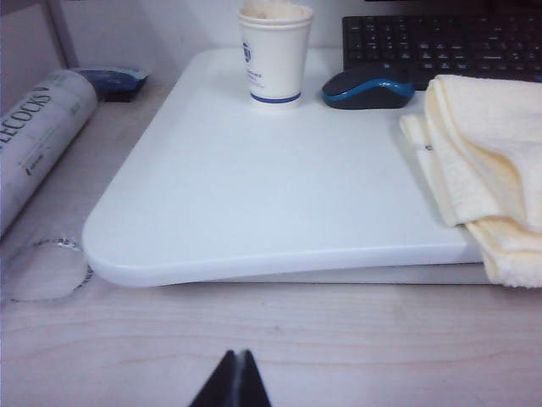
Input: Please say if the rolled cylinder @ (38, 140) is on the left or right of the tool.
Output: Left
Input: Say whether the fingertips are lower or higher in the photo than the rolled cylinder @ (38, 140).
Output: Lower
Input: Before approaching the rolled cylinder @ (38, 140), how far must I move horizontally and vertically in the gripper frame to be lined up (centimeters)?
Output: 22.7 centimeters to the left and 4.8 centimeters down
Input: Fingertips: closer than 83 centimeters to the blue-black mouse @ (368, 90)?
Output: Yep
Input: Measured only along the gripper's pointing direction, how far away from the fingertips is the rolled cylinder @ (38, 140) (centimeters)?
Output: Roughly 29.2 centimeters
